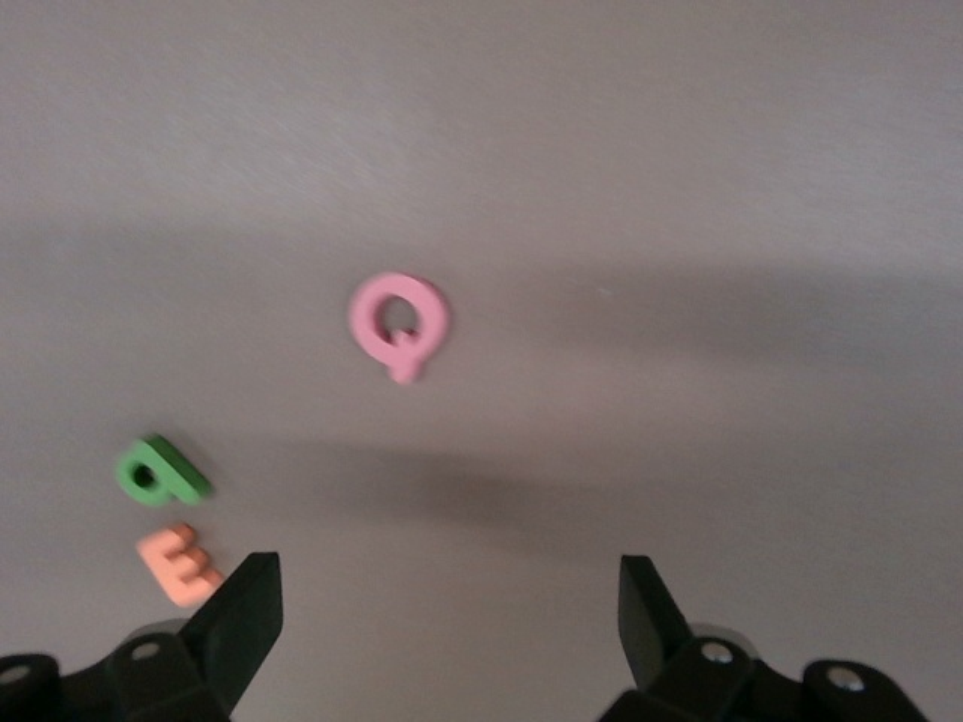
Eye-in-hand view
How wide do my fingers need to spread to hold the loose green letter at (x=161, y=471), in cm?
Around 3.1 centimetres, I'd say.

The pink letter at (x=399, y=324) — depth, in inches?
The camera is 8.5 inches from the pink letter at (x=399, y=324).

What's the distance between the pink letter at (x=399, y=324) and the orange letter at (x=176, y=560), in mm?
Somewhere around 139 millimetres.

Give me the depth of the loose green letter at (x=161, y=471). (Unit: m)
Maybe 0.230 metres.

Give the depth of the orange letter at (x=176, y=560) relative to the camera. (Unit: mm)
241 millimetres from the camera.

